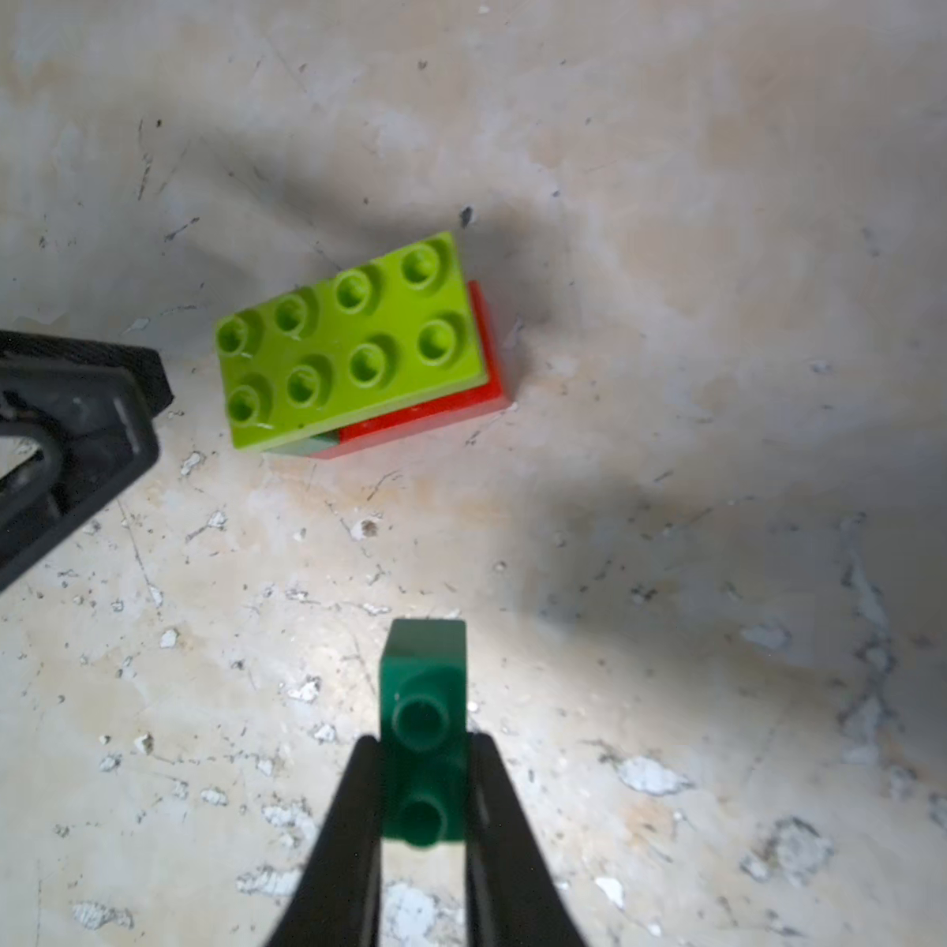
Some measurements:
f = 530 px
> I need the length of the lime-green brick at pixel x=357, y=346. No need to be exact. Write numbers in words.
Six centimetres
> How wide does the lime-green brick at pixel x=357, y=346 measure? No need to be exact. Write numbers in words.
Three centimetres
> Camera-to-lime-green brick at pixel x=357, y=346 range? No need to be exact. Write numbers in words.
Eleven centimetres
